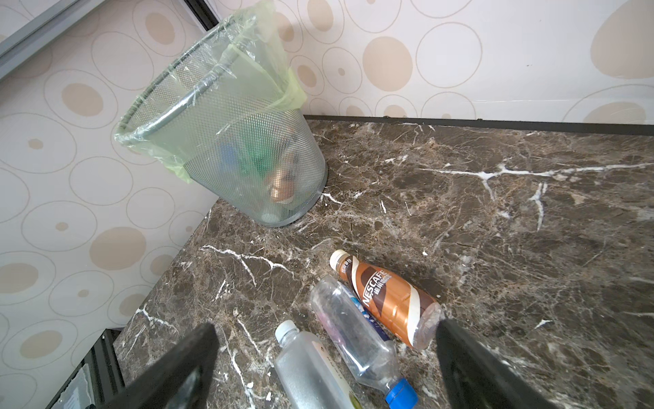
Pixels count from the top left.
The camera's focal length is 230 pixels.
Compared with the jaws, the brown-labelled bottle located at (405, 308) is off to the right.
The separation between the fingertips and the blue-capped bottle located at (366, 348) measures 20.1 centimetres.
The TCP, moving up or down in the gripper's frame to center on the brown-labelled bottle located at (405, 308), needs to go 12.5 centimetres down.
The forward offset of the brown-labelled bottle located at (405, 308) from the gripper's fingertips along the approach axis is 11.4 centimetres.
